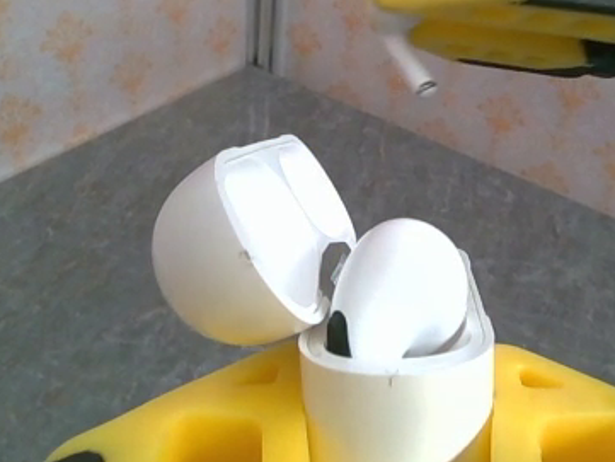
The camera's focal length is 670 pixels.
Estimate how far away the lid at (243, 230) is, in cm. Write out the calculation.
Actual size ≈ 2.0 cm
Edges: (209, 161), (295, 334)
Size in pixels = sqrt((295 - 209)^2 + (334 - 161)^2) = 193 px
Depth = focal length * actual size / size in pixels = 670 * 2.0 / 193 = 6.9 cm
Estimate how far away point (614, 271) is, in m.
0.616
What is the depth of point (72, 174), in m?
0.626
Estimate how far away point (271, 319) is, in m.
0.066
